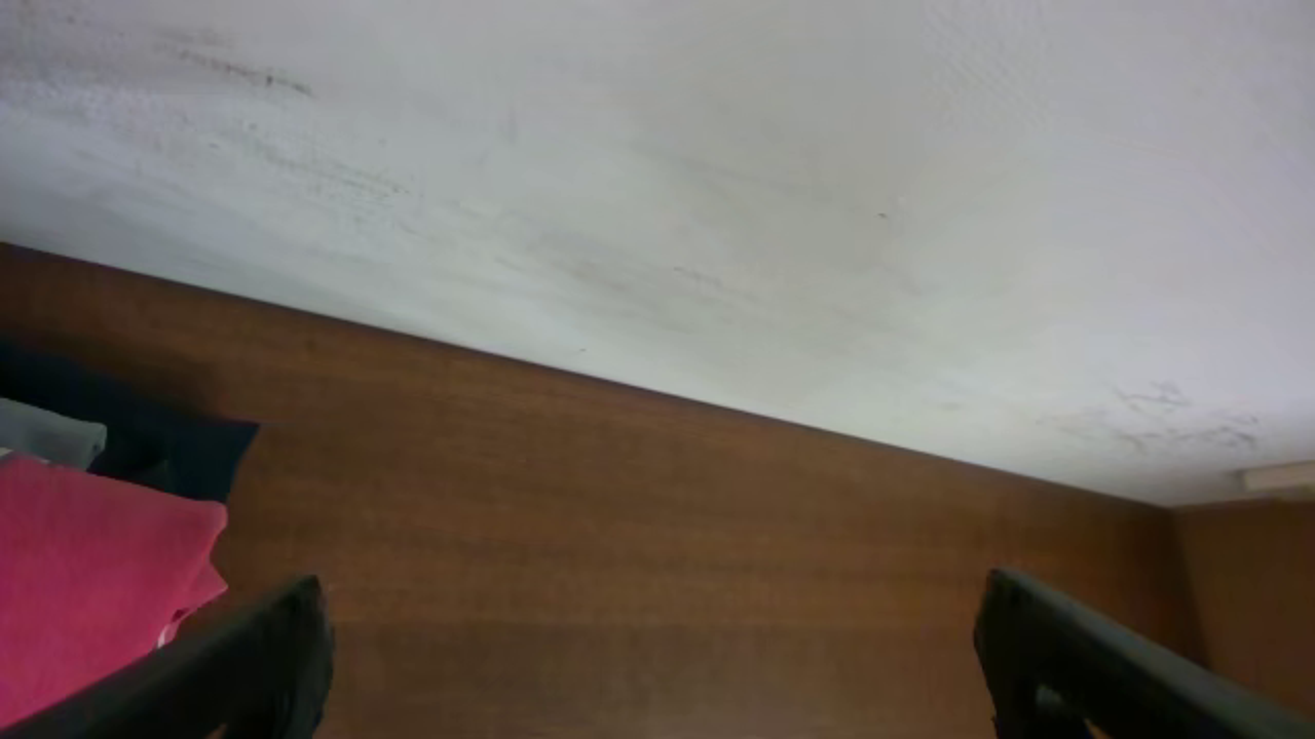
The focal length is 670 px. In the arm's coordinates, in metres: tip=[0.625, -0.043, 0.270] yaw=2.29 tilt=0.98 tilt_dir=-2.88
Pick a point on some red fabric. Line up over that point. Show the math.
Red fabric: pixel (107, 573)
Where the gripper would land: (323, 626)
Gap right in the image: about -0.074 m
Gap up in the image: about 0.009 m
Image right, in the arm's axes = (cos(yaw), sin(yaw)) = (cos(2.29), sin(2.29)) = (-0.659, 0.752)
Image up, in the arm's axes = (-sin(yaw), cos(yaw)) = (-0.752, -0.659)
Move = gap right * image right + gap up * image up = -0.074 * (-0.659, 0.752) + 0.009 * (-0.752, -0.659) = (0.042, -0.062) m
New position = tip + move = (0.625, -0.043) + (0.042, -0.062) = (0.667, -0.105) m
Distance to move = sqrt(0.042^2 + (-0.062)^2) = 0.075 m
Lined up before the move (within 0.02 m)? 0.075 >= 0.02, so no
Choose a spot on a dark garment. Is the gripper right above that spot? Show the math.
Dark garment: pixel (175, 450)
Where the gripper would land: (323, 626)
Gap right in the image: about -0.073 m
Gap up in the image: about 0.064 m
Image right, in the arm's axes = (cos(yaw), sin(yaw)) = (cos(2.29), sin(2.29)) = (-0.659, 0.752)
Image up, in the arm's axes = (-sin(yaw), cos(yaw)) = (-0.752, -0.659)
Move = gap right * image right + gap up * image up = -0.073 * (-0.659, 0.752) + 0.064 * (-0.752, -0.659) = (0.000, -0.097) m
New position = tip + move = (0.625, -0.043) + (0.000, -0.097) = (0.625, -0.140) m
Distance to move = sqrt(0.000^2 + (-0.097)^2) = 0.097 m
Lined up (within 0.02 m)? 0.097 >= 0.02, so no
